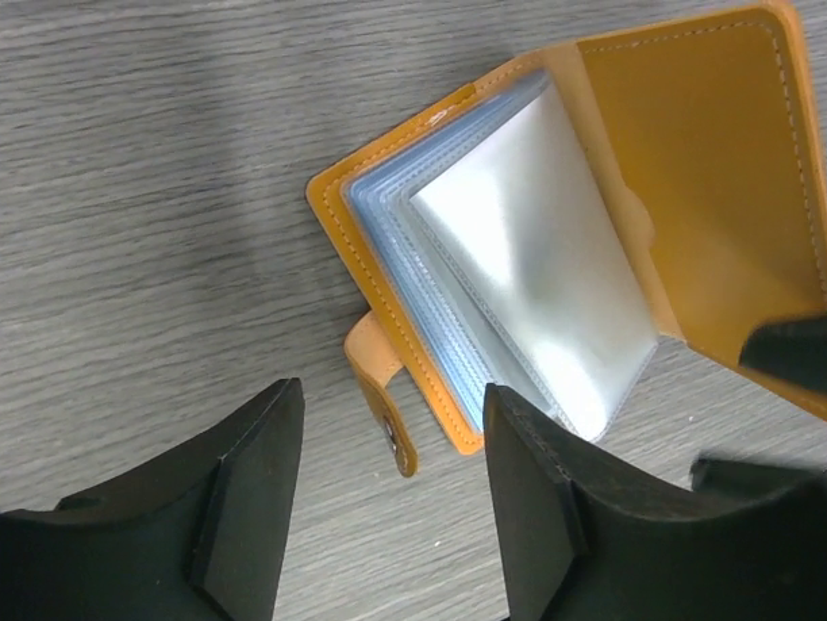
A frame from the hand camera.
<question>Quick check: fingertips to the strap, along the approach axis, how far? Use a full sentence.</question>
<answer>Along where the gripper points, the separation between its tips and the strap is 2.5 cm.</answer>
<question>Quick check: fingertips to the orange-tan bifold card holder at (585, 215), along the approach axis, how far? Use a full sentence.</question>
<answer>Along where the gripper points, the separation between its tips and the orange-tan bifold card holder is 5.4 cm.</answer>
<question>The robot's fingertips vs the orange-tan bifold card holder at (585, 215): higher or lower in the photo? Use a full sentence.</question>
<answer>In the photo, the robot's fingertips appear lower than the orange-tan bifold card holder at (585, 215).</answer>
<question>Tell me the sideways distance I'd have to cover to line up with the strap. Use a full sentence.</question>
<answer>Measured left/right from the fingertips, the strap sits 0.6 cm to the left.</answer>
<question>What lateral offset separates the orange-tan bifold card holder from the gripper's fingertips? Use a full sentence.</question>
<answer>The horizontal offset in the image from the tool tip to the orange-tan bifold card holder is 5.8 cm to the right.</answer>
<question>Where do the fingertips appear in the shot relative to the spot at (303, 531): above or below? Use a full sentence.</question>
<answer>The fingertips appear above the spot at (303, 531) in the shot.</answer>
